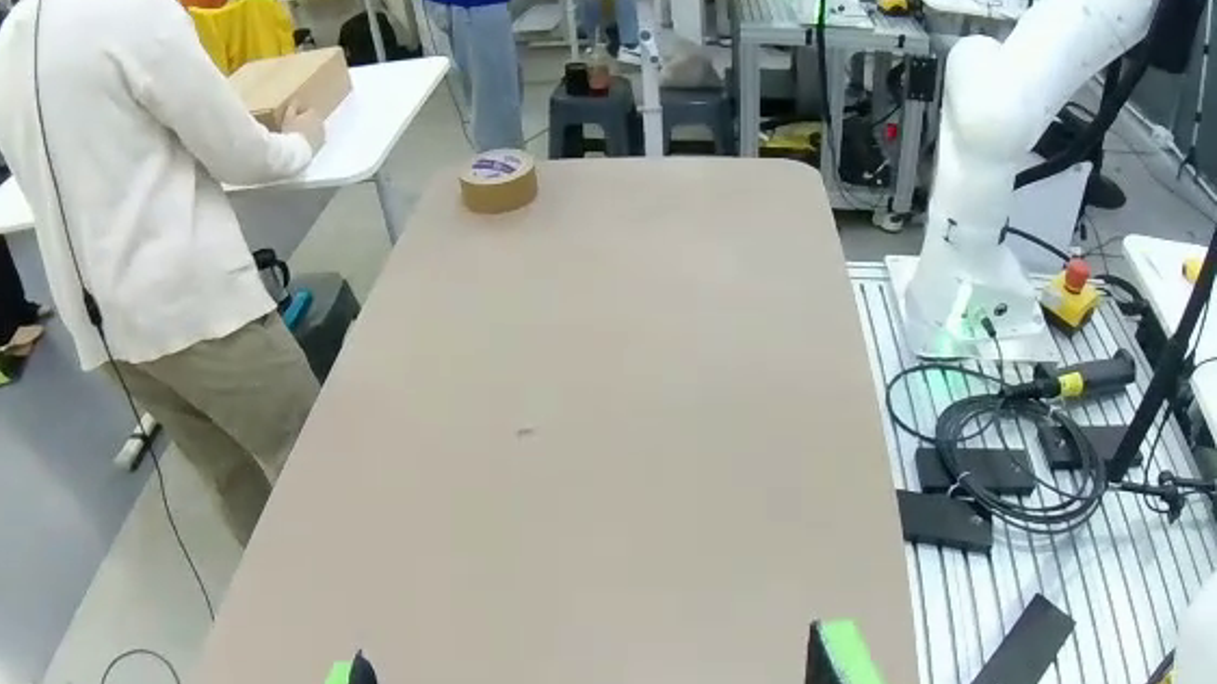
Check this for me: is the tape roll wider than 20 centimetres?
[A] Yes
[B] No
B
Which way must the box at (315, 76) move to reach the tape roll, left or right?
[A] right
[B] left
A
